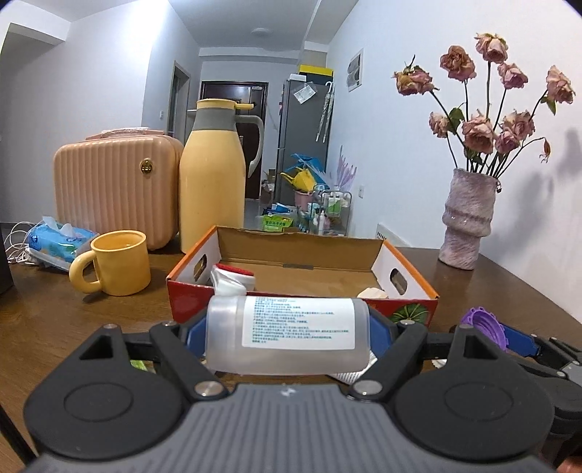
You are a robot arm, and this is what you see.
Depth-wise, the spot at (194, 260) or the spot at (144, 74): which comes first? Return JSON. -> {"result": "spot at (194, 260)"}
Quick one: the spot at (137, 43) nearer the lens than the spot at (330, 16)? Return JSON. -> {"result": true}
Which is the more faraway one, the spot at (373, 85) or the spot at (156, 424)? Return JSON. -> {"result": "spot at (373, 85)"}
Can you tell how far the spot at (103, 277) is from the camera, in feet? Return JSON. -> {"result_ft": 1.1}
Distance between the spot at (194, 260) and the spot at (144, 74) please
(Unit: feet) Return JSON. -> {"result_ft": 8.9}
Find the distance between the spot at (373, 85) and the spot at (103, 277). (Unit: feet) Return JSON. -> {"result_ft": 6.4}
